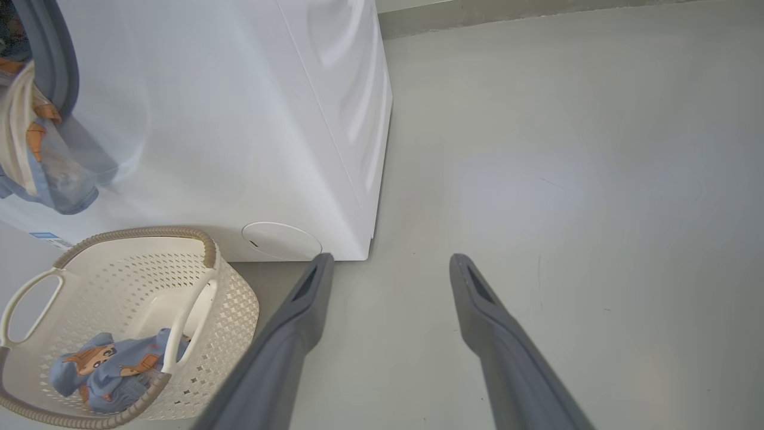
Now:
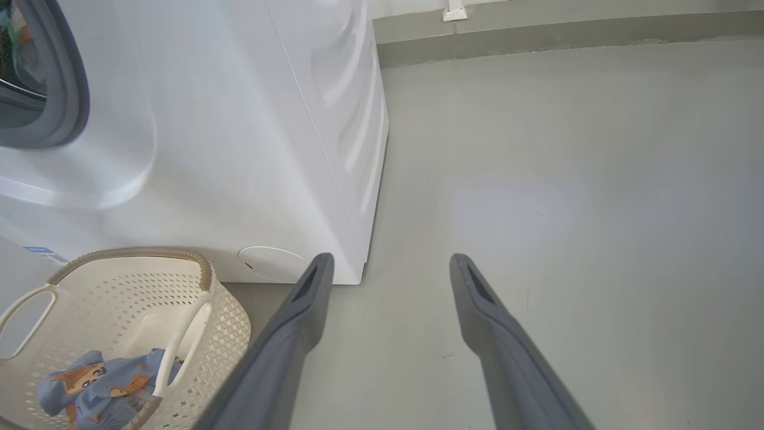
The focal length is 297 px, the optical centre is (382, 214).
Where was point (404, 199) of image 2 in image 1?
[409, 174]
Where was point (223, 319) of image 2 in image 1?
[230, 296]
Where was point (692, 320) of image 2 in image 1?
[710, 289]
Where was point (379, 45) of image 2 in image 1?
[381, 14]
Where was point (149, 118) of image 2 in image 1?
[138, 88]
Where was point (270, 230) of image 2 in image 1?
[272, 206]
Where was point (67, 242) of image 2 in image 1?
[70, 226]
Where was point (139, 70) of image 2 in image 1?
[123, 33]
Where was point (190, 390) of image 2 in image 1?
[199, 367]
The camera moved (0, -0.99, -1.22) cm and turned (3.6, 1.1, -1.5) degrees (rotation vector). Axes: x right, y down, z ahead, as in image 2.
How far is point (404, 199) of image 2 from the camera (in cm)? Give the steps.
Same point in image 1: (409, 174)
Lens distortion: small
Without the rotation = (409, 174) rotated by (-3.6, -1.1, 1.5) degrees = (404, 194)
Disparity in y = 194 - 199 = -5 px, too small to triangulate
Depth ≈ 55.2 cm
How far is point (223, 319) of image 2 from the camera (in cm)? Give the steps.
Same point in image 1: (230, 296)
Lens distortion: small
Without the rotation = (230, 296) rotated by (-3.6, -1.1, 1.5) degrees = (217, 313)
Disparity in x = 217 - 223 = -6 px, too small to triangulate
Depth ≈ 36.1 cm
